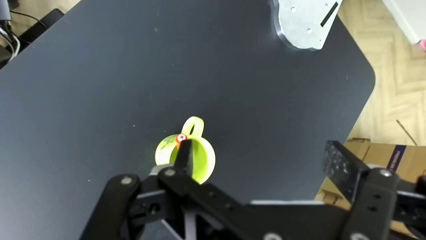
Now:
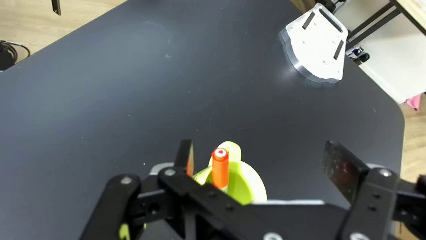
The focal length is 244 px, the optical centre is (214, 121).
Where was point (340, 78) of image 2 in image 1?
[320, 47]
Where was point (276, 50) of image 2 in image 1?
[263, 16]
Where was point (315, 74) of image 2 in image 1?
[295, 44]
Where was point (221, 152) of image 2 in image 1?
[182, 137]
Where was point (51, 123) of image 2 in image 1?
[62, 95]
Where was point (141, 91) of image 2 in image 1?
[131, 65]
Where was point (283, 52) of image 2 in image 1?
[269, 18]
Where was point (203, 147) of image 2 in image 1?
[180, 113]
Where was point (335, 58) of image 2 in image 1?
[322, 24]
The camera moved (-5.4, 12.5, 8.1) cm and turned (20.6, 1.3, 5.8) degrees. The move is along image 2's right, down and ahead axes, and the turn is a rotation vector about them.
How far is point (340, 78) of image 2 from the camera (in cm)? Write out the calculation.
In image 1: (320, 47)
Lens distortion: small
With the camera's turn undone = (320, 47) rotated by (-20.6, -1.3, -5.8) degrees = (305, 128)
Shift in y = 128 - 78 = 50 px
Pixels from centre = 128 - 121 = 7 px
Depth = (focal length * move down - pixels from centre * move ahead) / shift = (244 * 12.5 - 7 * 8.1) / 50 = (3050 - 56.7) / 50 = 2993.3 / 50 = 59.9 cm
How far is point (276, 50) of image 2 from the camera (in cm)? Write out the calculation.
In image 1: (263, 16)
Lens distortion: small
With the camera's turn undone = (263, 16) rotated by (-20.6, -1.3, -5.8) degrees = (248, 106)
Shift in y = 106 - 50 = 56 px
Pixels from centre = 106 - 121 = -15 px
Depth = (focal length * move down - pixels from centre * move ahead) / shift = (244 * 12.5 - (-15) * 8.1) / 56 = (3050 - (-121.5)) / 56 = 3171.5 / 56 = 56.6 cm
